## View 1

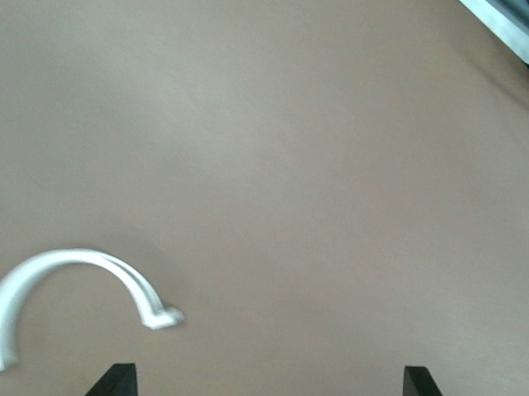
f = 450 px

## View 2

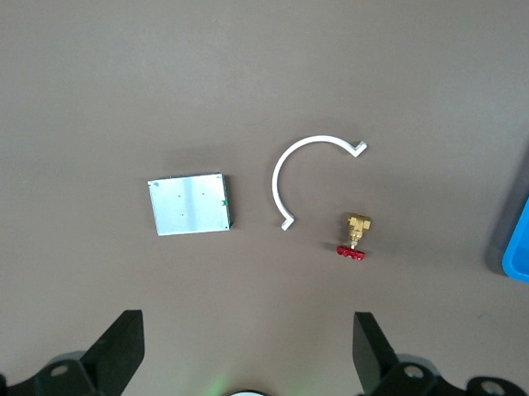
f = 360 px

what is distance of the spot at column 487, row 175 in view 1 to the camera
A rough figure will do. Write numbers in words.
Seventeen inches

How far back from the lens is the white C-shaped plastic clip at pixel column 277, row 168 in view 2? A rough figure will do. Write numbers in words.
Twenty-four inches

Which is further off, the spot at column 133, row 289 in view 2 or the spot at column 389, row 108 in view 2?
The spot at column 133, row 289 in view 2

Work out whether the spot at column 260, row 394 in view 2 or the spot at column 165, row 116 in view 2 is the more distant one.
The spot at column 260, row 394 in view 2

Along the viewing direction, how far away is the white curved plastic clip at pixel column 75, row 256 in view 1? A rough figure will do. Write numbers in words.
Eighteen inches

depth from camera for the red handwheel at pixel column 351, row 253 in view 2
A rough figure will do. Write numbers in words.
Twenty-four inches

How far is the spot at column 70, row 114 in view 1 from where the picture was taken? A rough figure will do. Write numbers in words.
Eighteen inches

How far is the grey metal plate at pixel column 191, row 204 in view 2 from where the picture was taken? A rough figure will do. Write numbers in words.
Twenty-four inches

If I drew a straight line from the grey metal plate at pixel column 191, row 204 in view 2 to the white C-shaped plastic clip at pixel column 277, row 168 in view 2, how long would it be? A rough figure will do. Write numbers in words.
Six inches

